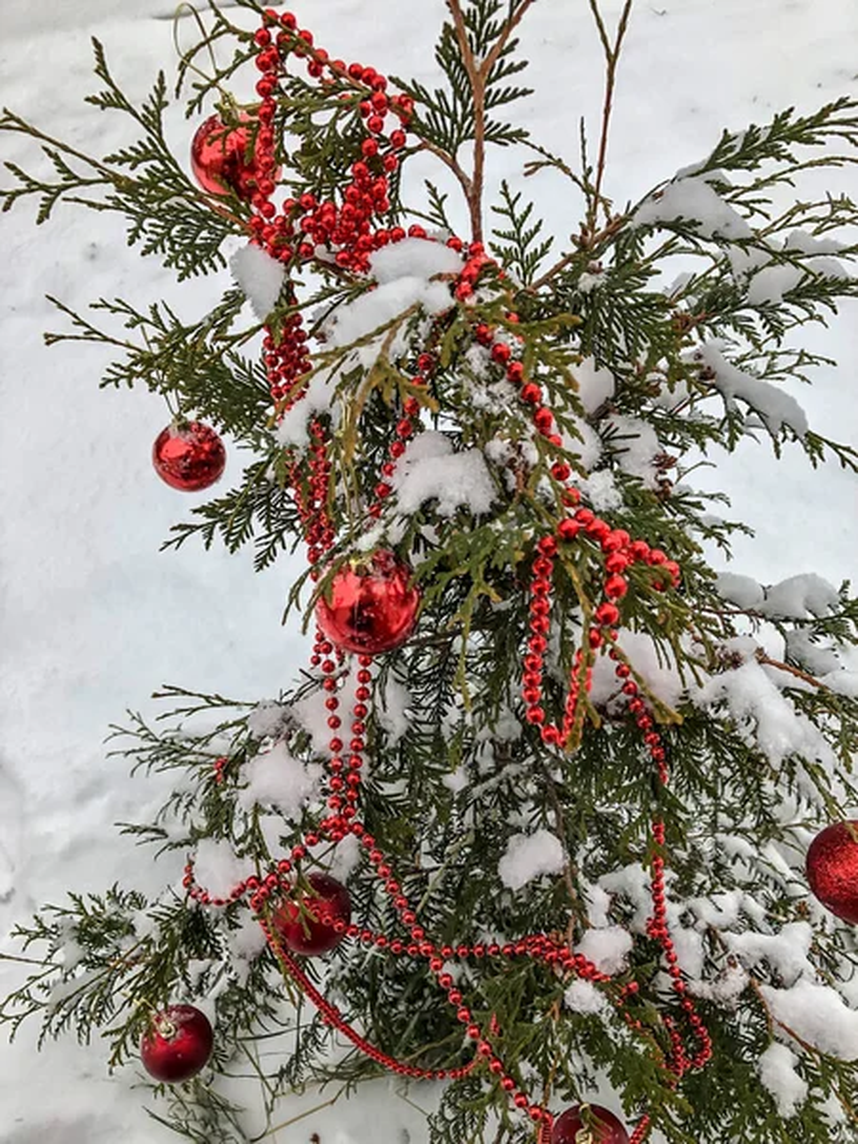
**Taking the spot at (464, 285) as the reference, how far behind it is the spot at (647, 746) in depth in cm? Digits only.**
14.2

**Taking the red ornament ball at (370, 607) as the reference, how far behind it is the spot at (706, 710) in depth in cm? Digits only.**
11.9

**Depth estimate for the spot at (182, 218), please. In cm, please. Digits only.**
85.2

